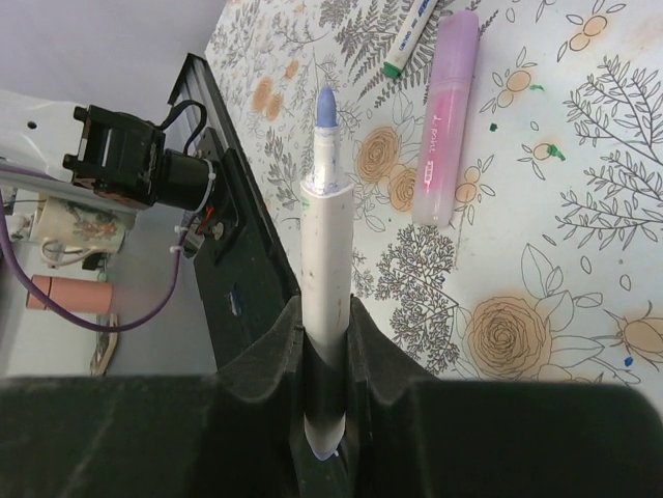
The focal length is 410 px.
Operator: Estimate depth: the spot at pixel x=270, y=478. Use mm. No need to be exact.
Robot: About 65 millimeters from the camera.
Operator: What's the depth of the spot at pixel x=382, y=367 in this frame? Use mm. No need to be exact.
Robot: Its depth is about 83 millimeters.
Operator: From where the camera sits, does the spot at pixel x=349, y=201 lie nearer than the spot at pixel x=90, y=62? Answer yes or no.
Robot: Yes
